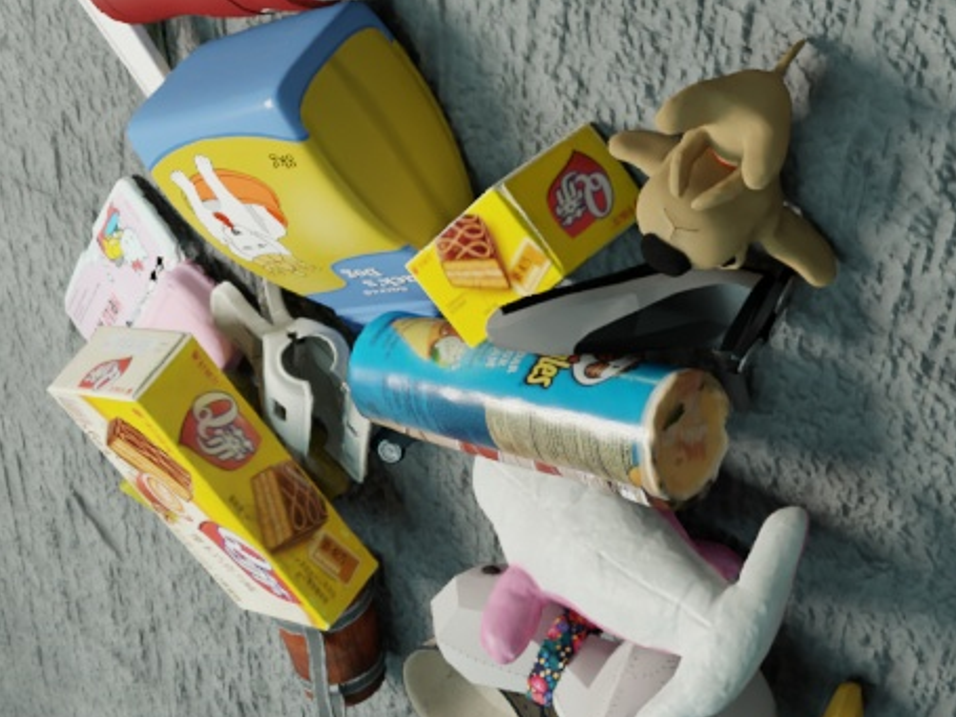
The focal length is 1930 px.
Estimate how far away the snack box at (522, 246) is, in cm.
104.4
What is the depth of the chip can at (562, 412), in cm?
107.9
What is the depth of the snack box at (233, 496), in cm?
128.8
